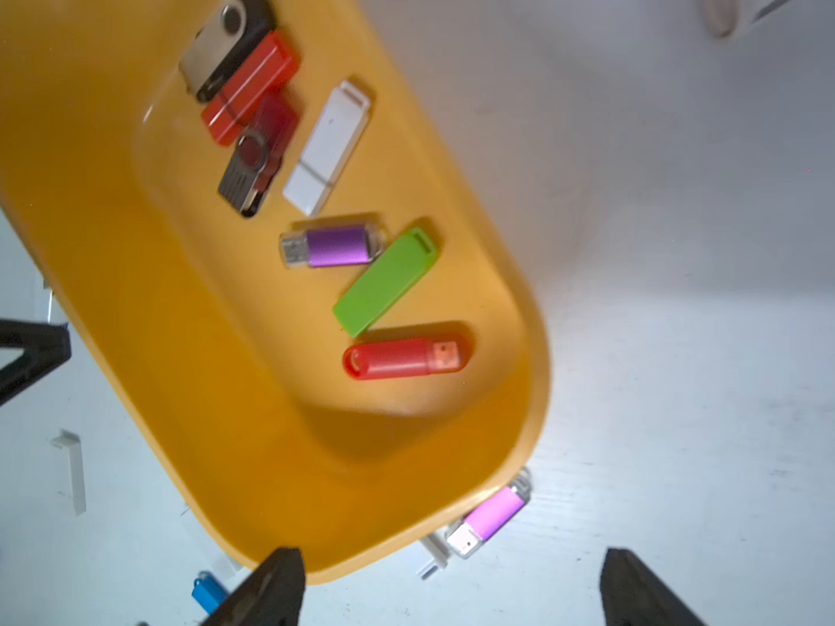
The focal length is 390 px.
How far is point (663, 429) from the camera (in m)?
0.168
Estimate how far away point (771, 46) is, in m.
0.135
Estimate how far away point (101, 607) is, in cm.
30.2
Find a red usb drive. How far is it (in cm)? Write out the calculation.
Location: (268, 69)
Edges: (210, 132), (287, 47)
Span in pixels = √((287 - 210)² + (132 - 47)²) = 115 px
Real span ≈ 5.3 cm
Distance from the camera = focal length × real span / span in pixels = 390 × 5.3 / 115 = 18.0 cm
